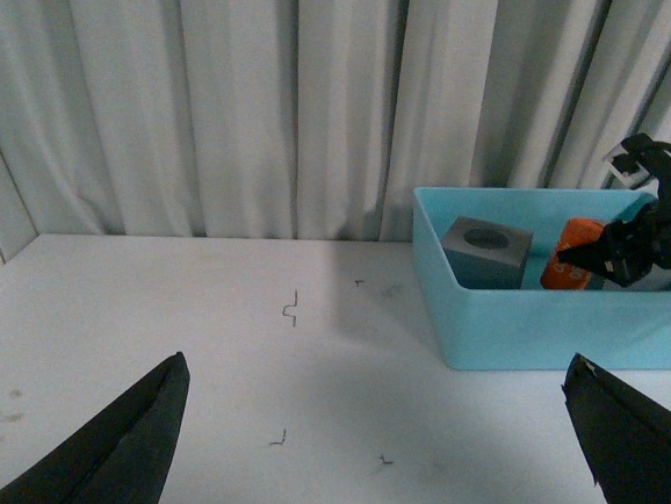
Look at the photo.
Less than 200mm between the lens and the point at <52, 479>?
yes

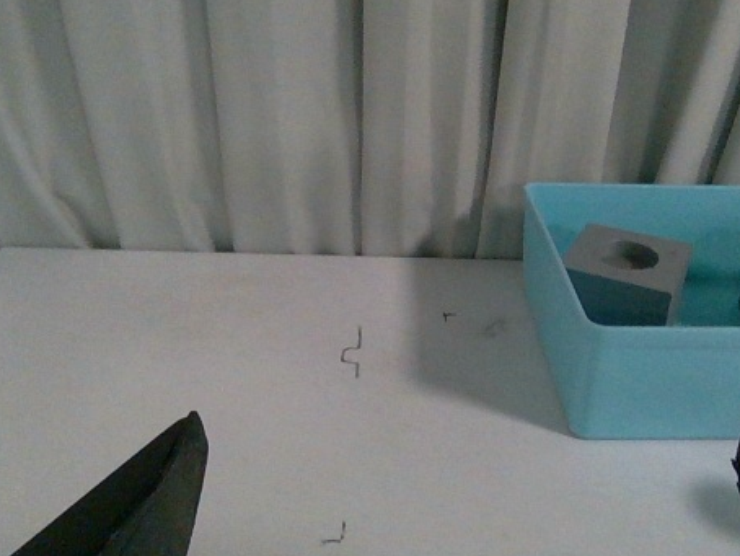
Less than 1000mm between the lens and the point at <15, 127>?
yes

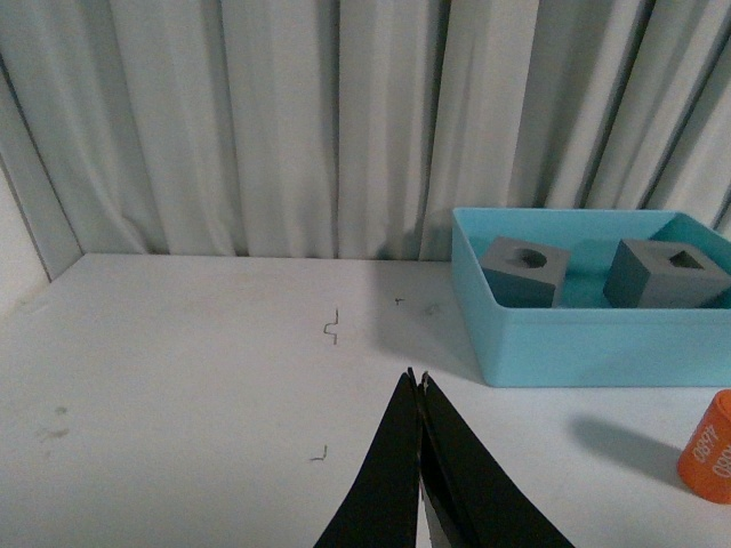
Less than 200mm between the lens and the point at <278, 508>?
no

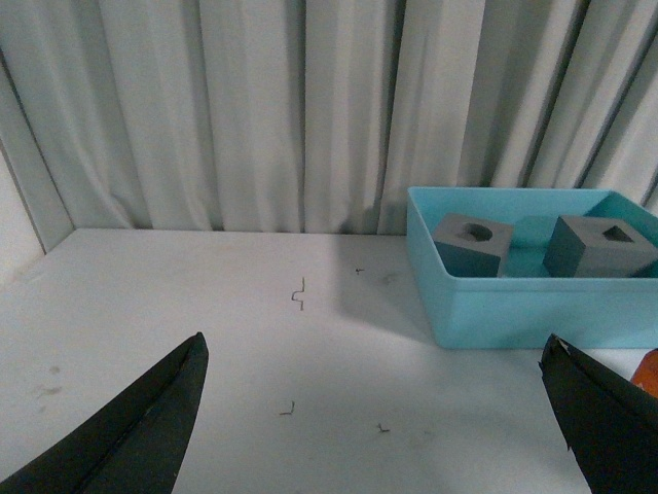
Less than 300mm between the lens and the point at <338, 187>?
no

